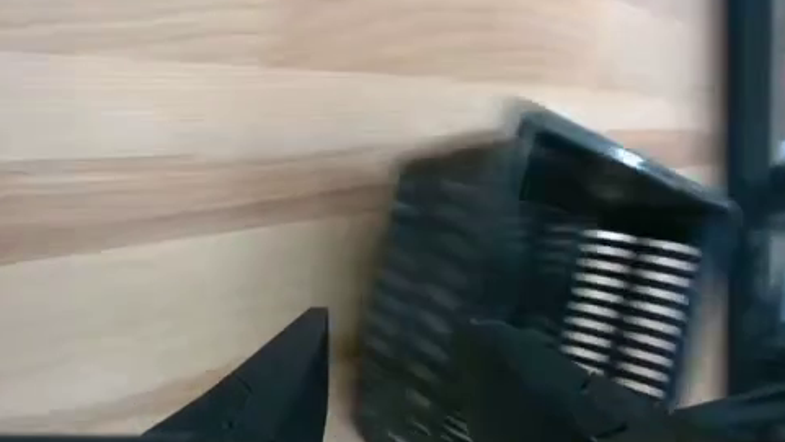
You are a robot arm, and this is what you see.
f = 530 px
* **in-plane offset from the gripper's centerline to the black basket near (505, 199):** Right: 3.5 cm and up: 1.4 cm
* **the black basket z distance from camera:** 14.6 cm
